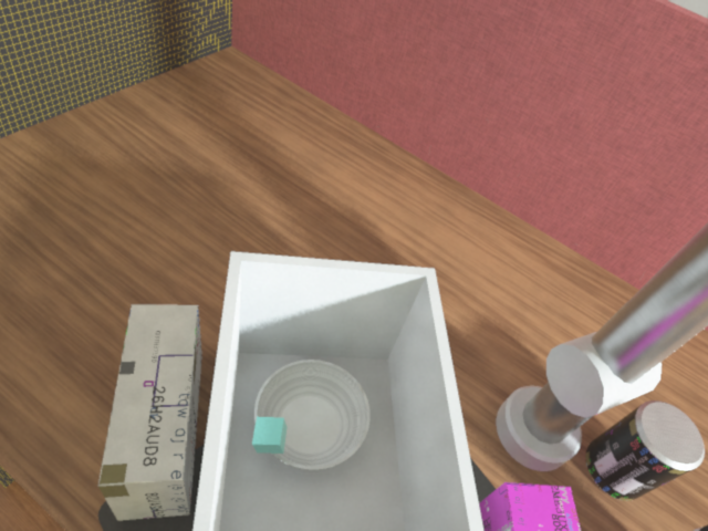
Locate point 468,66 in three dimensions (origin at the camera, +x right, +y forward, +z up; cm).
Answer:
(17.1, 77.7, 29.7)

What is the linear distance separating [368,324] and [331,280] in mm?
91

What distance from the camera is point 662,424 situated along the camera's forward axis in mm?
530

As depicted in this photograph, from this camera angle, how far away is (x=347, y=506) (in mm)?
527

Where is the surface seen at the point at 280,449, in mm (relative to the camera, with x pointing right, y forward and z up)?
(-69, 498, -175)

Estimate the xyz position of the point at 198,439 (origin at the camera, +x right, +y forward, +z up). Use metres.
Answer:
(-0.160, 0.547, -0.180)

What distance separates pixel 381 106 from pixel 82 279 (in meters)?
0.547

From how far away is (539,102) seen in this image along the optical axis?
2.438 feet

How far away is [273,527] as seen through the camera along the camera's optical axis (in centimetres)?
50.3

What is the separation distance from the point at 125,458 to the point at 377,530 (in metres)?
0.250

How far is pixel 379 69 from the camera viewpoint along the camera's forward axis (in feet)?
2.859

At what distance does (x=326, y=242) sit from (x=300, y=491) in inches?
13.63

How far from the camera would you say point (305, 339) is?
59.9cm

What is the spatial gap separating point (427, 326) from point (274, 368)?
20.4cm

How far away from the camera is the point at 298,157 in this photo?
865 millimetres

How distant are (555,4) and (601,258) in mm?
386

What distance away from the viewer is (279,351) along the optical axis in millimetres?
616

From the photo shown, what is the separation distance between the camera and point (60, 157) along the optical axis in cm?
76.7
